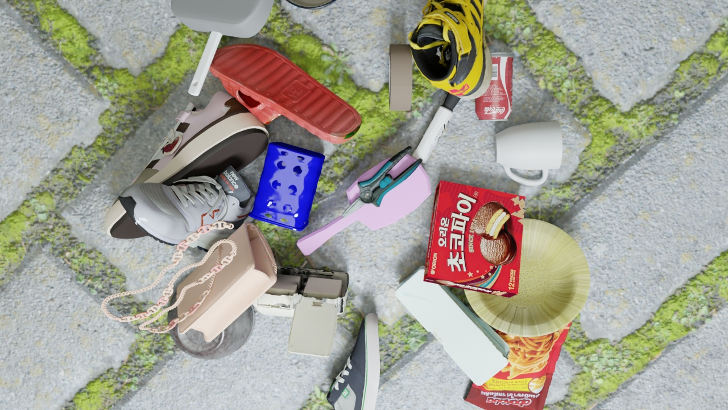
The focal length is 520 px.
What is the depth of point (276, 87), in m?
0.739
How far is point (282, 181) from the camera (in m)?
0.753
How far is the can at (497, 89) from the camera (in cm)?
77.7
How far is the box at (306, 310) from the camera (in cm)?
78.3
